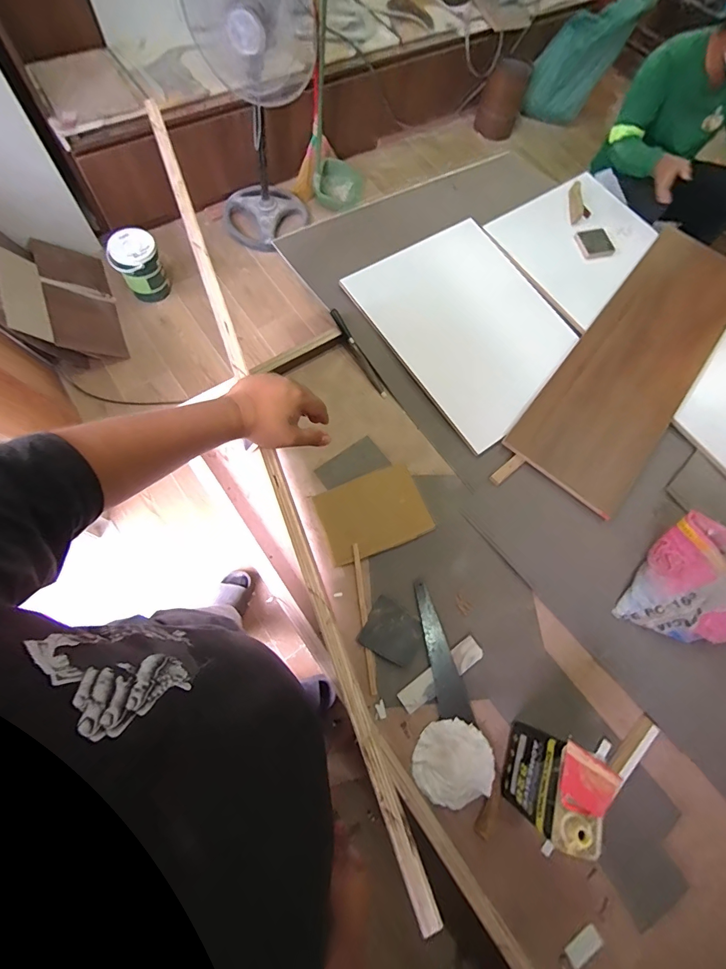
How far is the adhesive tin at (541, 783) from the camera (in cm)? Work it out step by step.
Opposite edges: (518, 722), (576, 858)
Physical span ≈ 31.0 cm
Apparent span = √((576 - 518)² + (858 - 722)²) = 148 px
Focal length ≈ 410 px
Distance = focal length × physical span / apparent span = 410 × 31.0 / 148 = 85.9 cm
